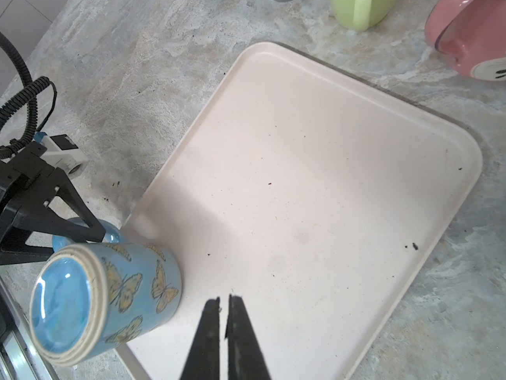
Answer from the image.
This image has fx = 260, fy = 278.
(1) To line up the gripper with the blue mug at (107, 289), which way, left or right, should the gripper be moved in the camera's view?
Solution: left
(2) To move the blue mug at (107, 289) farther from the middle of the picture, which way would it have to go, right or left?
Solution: left
